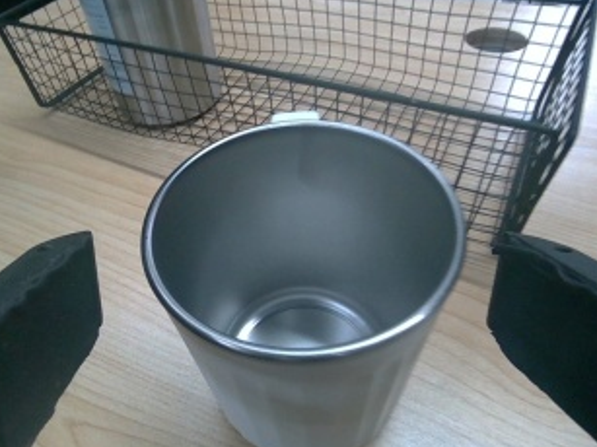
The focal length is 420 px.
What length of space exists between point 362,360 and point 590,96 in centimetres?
32.7

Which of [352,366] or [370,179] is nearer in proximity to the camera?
[352,366]

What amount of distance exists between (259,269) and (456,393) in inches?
3.86

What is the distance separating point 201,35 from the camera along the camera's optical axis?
0.302m

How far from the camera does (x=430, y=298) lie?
0.325 feet

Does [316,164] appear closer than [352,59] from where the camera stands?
Yes

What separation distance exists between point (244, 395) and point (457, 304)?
0.446 feet

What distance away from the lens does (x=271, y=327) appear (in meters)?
0.194

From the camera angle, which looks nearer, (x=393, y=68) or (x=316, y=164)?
(x=316, y=164)

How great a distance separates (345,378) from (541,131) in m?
0.131

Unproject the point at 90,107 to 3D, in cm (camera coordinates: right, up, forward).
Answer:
(-18.2, 10.2, 35.3)

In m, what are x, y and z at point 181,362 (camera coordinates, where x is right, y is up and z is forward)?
(-0.055, -0.065, 0.194)

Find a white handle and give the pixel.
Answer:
(294, 115)

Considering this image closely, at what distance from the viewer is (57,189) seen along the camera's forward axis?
0.281 meters

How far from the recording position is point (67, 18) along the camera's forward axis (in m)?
0.504

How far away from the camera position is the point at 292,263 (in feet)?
0.617

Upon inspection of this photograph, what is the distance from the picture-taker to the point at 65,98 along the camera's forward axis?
1.188 feet

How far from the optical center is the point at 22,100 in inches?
14.57
